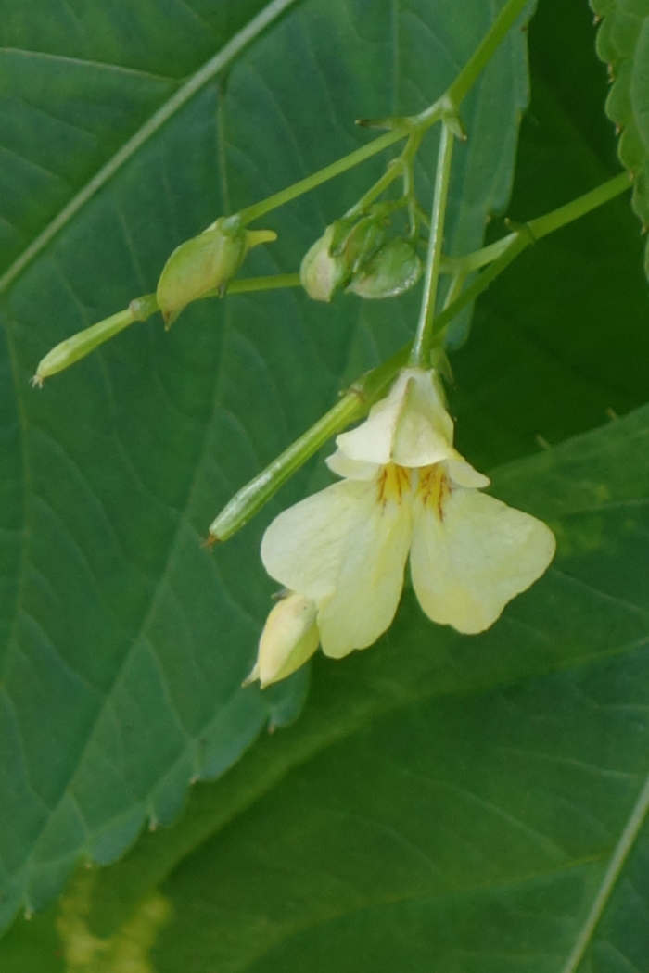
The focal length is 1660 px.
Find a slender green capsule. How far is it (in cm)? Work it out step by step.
Location: (302, 448)
Opposite edges: (208, 542), (408, 349)
Size in the image = sqrt((408 - 208)^2 + (542 - 349)^2) = 278 px
True size: about 1.1 cm
Distance from the camera = focal length * true size / size in the image = 1660 * 1.1 / 278 = 6.6 cm
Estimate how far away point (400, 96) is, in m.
0.081
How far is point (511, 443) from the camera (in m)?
0.091
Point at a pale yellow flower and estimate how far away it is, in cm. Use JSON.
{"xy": [398, 524], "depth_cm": 7.1}
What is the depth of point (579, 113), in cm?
8.8
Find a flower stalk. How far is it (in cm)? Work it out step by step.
Location: (433, 249)
Opposite edges: (419, 366), (449, 124)
Size in the image = sqrt((449 - 419)^2 + (366 - 124)^2) = 244 px
True size: about 1.0 cm
Distance from the camera = focal length * true size / size in the image = 1660 * 1.0 / 244 = 6.8 cm
